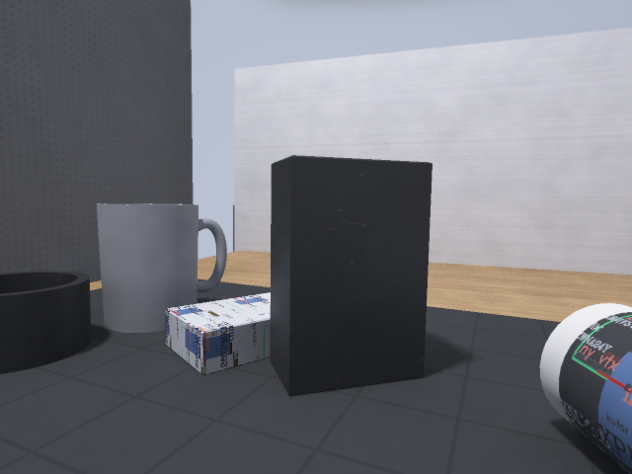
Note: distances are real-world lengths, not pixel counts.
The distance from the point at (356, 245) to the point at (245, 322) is 9.4 cm.
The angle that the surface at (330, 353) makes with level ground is 90 deg.
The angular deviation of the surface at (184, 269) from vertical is 2 deg.
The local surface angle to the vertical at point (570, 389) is 2 deg.
